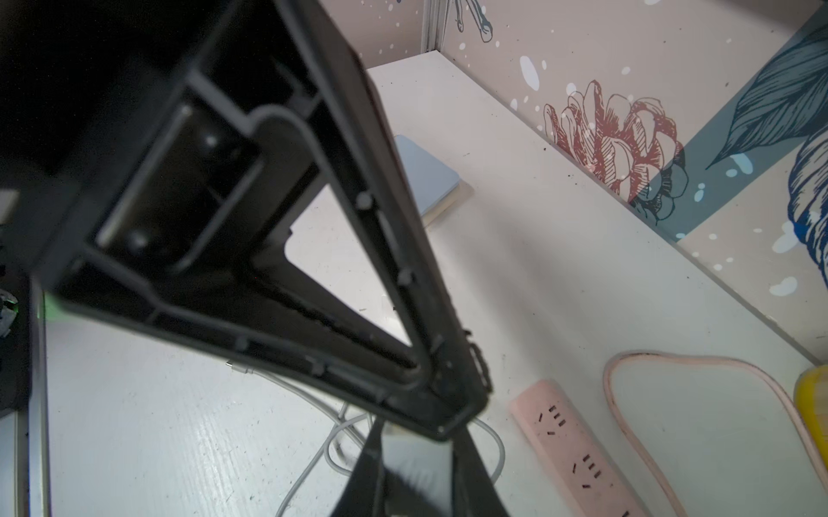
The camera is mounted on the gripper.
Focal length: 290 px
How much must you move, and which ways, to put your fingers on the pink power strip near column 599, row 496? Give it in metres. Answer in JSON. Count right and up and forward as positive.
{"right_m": 0.151, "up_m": -0.186, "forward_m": 0.070}

